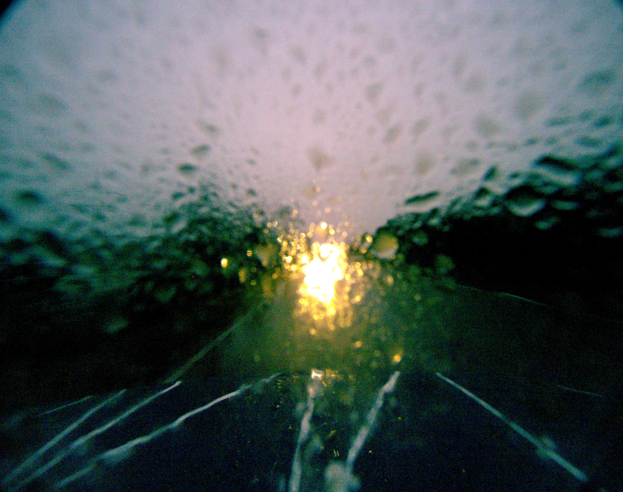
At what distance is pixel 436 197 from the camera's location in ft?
82.6

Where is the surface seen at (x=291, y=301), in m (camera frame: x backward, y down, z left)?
(-8.00, 1.94, 0.69)

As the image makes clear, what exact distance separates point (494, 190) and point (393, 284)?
10.4 meters

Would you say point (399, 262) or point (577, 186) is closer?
point (577, 186)

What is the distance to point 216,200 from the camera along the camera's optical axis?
16542mm

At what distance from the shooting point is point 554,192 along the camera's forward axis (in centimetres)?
1075

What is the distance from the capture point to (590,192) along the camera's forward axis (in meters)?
8.91

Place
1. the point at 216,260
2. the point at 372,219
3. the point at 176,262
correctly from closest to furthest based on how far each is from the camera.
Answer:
the point at 372,219
the point at 216,260
the point at 176,262

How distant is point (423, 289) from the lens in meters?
9.72

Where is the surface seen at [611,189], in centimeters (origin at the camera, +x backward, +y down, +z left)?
(-886, -220, -1175)

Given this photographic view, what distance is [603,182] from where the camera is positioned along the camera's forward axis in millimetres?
8839

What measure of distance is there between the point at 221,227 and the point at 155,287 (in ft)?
26.1

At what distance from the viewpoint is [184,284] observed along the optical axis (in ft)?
36.3

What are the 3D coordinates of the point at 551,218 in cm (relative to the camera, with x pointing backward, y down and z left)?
(-1078, -128, -1140)

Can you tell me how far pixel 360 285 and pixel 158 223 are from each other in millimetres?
12294

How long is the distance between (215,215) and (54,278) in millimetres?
15789

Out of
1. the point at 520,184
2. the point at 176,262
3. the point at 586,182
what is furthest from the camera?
the point at 176,262

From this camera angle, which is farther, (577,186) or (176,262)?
(176,262)

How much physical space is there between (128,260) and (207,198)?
68243 mm

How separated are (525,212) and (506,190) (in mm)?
2360

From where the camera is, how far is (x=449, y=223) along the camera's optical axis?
21.6m

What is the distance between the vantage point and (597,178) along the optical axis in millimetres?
9187

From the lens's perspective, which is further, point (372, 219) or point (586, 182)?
point (586, 182)
